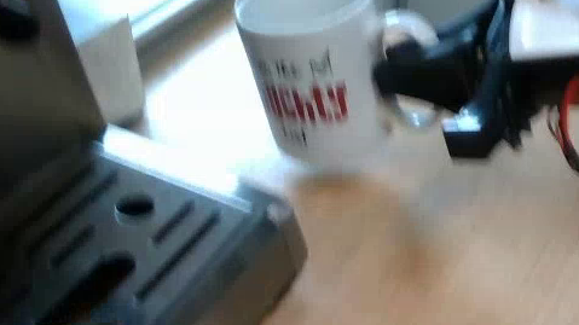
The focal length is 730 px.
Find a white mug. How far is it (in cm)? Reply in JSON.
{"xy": [314, 33], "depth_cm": 38.4}
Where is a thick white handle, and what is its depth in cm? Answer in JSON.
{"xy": [403, 24], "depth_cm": 40.8}
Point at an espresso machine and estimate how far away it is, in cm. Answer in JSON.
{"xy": [143, 262], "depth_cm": 35.2}
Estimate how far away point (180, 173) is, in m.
0.40
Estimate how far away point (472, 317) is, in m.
0.42
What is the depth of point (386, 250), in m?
0.45
